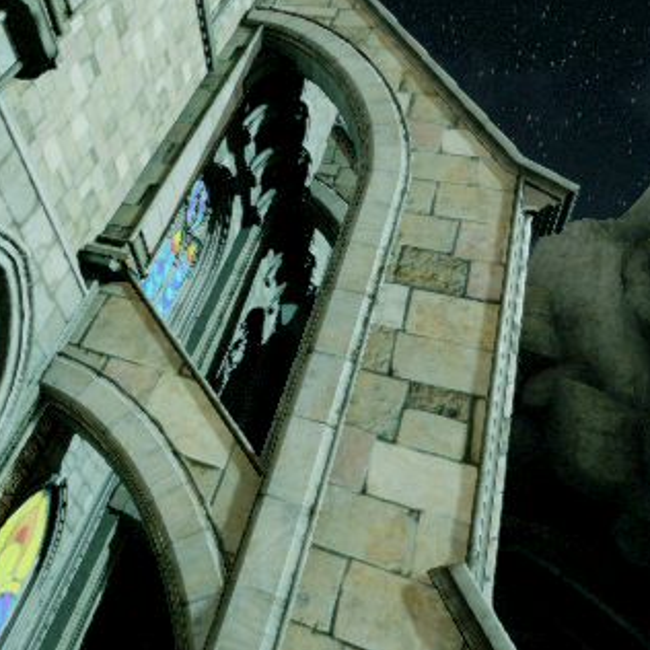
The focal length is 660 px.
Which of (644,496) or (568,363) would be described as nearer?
(644,496)

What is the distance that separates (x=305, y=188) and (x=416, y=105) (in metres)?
4.99

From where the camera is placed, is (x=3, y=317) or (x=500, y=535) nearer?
(x=3, y=317)

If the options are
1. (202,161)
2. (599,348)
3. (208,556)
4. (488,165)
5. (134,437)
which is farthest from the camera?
(599,348)

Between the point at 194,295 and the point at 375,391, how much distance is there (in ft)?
22.0

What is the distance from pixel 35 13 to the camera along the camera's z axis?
547 centimetres

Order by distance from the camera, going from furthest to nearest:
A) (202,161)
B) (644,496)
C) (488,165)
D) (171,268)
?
(644,496) > (171,268) > (202,161) > (488,165)

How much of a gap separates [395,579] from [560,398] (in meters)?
13.3

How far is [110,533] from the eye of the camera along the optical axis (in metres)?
11.2

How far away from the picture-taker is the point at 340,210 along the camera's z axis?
49.8 feet

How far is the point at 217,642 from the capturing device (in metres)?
6.29

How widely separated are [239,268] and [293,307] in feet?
15.8

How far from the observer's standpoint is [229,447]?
745 cm

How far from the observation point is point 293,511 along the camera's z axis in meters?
6.96

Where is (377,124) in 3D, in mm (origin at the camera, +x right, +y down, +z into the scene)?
(790, -3215, 10400)

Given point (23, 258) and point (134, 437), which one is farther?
point (134, 437)

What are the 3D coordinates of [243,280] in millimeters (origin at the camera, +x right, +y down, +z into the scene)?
(-1879, -1036, 14672)

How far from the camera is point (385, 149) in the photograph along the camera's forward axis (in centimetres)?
1005

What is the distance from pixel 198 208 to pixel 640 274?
528 inches

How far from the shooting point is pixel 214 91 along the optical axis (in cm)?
1121

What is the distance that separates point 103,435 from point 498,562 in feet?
60.3

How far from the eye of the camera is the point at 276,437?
24.5 feet

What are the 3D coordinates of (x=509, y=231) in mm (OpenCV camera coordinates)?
(2335, -1301, 9162)
